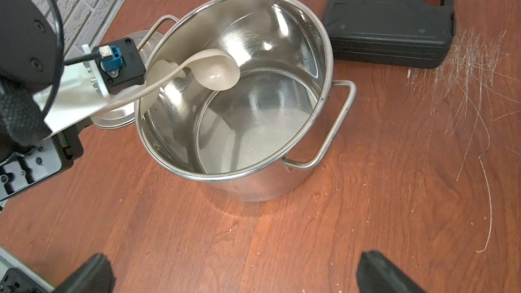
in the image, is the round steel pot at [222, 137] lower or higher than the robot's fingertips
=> higher
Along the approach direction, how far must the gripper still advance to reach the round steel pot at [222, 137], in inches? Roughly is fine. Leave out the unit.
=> 14
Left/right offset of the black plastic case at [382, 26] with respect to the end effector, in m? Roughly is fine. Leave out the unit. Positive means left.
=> -0.22
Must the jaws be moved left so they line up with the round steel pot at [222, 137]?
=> yes
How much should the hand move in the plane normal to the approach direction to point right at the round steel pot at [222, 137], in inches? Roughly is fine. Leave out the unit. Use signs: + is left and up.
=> 1, -6
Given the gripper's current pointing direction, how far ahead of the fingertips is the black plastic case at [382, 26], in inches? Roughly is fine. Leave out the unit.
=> 14
